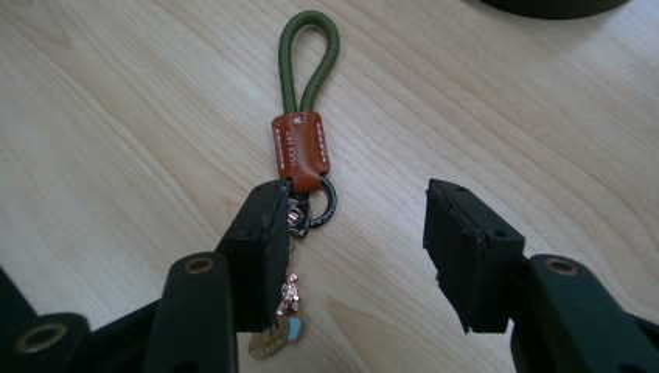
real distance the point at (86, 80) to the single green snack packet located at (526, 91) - can't see any single green snack packet
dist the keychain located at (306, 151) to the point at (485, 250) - 10.8 cm
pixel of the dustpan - not in view
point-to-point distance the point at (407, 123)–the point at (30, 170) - 20.3 cm
